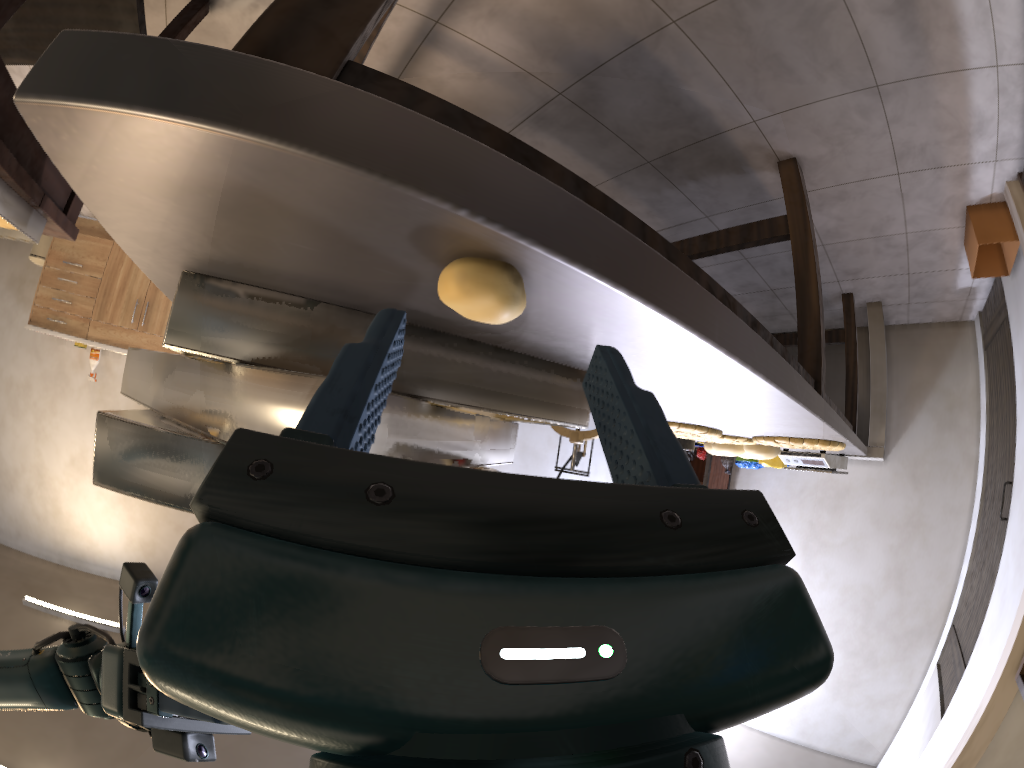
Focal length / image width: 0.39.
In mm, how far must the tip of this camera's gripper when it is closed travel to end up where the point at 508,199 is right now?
66

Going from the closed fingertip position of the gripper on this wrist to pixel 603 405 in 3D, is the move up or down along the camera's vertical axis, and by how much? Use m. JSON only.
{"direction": "down", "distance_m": 0.021}

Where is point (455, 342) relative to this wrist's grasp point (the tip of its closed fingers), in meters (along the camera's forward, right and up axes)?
(0.208, -0.047, 0.025)

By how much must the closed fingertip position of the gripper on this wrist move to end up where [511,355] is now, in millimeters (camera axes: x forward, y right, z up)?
(238, 4, 15)

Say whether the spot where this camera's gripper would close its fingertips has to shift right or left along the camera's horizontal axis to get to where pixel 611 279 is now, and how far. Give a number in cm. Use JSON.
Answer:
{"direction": "right", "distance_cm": 5.6}

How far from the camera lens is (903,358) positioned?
160.5 centimetres

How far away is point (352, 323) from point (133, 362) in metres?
0.347

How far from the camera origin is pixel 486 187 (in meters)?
0.151

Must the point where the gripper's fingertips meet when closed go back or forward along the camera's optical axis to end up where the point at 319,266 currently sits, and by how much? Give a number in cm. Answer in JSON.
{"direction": "forward", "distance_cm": 6.8}

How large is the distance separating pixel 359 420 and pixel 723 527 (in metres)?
0.082

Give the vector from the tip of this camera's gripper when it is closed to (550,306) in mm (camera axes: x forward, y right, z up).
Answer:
(92, 29, 35)

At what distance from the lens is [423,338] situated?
34.5 cm

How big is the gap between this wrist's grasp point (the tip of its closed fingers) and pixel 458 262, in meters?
0.057

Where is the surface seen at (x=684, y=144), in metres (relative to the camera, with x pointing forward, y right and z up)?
(1.001, 0.537, 0.745)

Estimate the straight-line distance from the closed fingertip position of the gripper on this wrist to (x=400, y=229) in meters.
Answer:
0.073

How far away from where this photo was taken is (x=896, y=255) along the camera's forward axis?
1.089 meters

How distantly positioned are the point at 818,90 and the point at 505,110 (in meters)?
0.908

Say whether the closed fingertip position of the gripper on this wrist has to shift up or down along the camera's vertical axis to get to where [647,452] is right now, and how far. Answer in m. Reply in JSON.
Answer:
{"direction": "down", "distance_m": 0.032}

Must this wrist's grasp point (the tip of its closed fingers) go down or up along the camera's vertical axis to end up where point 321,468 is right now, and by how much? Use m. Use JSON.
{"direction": "down", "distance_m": 0.027}

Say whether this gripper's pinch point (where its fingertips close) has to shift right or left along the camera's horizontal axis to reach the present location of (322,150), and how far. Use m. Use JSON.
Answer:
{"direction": "left", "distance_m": 0.061}
